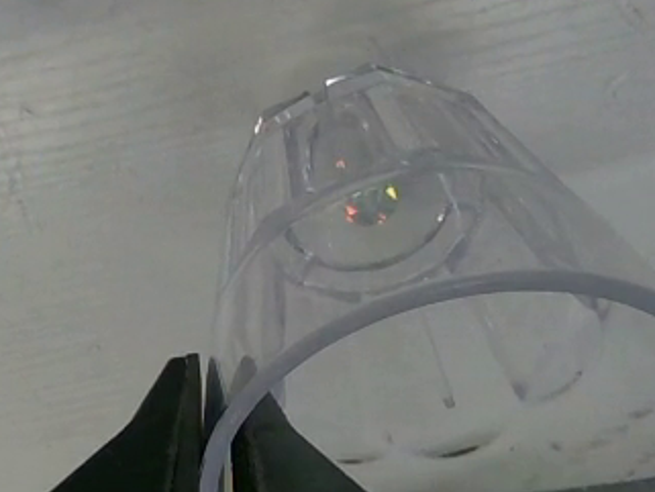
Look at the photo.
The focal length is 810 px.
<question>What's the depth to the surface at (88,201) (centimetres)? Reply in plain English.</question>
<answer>I'd estimate 23.1 centimeters.</answer>
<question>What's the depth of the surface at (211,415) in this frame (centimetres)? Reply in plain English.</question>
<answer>The camera is 11.8 centimeters from the surface at (211,415).</answer>
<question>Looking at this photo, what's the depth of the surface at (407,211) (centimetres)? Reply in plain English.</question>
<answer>21.3 centimeters or so.</answer>
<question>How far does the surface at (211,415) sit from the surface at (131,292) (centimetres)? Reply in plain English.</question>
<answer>Approximately 13.6 centimeters.</answer>
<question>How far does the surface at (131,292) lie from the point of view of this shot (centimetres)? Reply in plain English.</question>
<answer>I'd say 24.7 centimeters.</answer>
